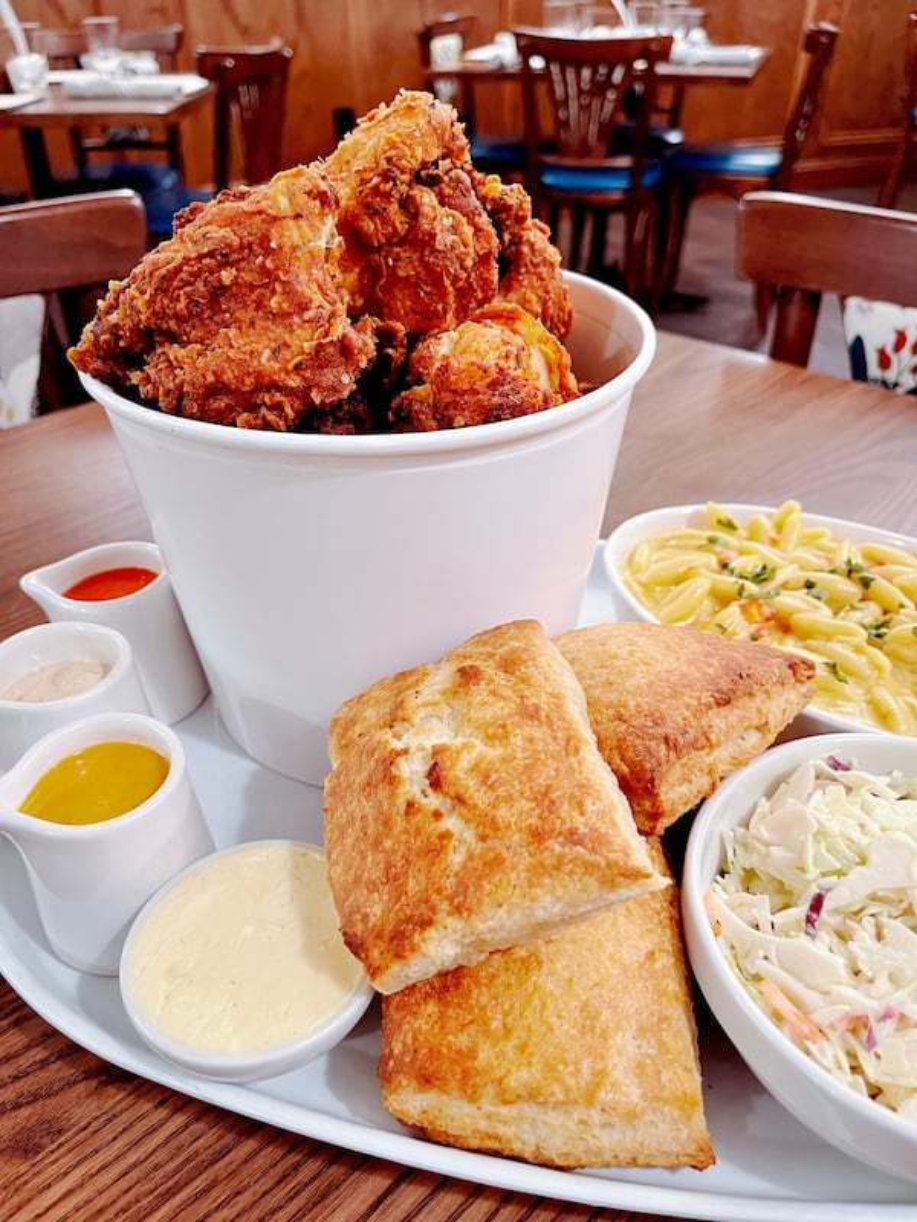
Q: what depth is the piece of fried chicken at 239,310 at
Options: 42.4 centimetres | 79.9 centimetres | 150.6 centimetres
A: 42.4 centimetres
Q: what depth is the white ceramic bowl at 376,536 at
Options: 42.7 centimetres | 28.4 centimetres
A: 42.7 centimetres
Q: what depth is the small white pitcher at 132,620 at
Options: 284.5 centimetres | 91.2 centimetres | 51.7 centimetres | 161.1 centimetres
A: 51.7 centimetres
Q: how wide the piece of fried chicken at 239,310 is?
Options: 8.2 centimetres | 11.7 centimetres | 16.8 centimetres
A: 8.2 centimetres
